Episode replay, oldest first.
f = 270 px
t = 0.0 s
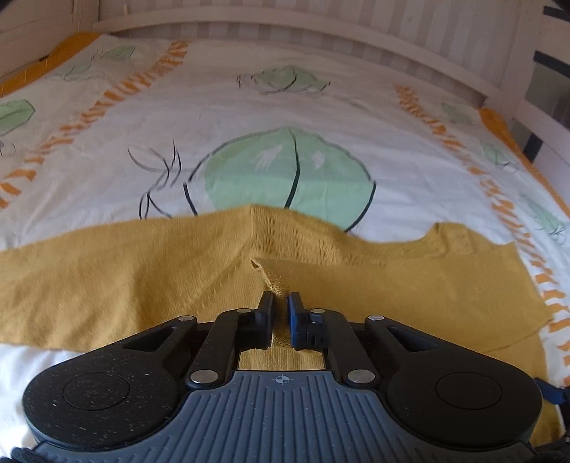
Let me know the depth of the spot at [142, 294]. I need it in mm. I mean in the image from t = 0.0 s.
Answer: That's 180 mm.
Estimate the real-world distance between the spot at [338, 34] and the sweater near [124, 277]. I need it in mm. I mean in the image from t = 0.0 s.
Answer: Estimated: 1032 mm.
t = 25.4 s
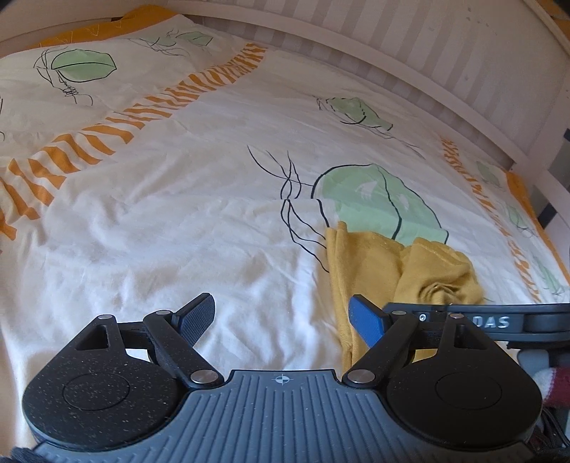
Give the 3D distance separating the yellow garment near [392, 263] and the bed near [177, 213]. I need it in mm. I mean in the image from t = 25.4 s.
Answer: Best guess: 238 mm.
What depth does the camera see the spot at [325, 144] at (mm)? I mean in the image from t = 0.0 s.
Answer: The depth is 408 mm.
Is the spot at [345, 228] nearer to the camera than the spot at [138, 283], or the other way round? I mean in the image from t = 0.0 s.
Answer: the spot at [138, 283]
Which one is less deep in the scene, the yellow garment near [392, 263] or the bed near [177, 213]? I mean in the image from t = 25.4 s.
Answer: The bed sits closer.
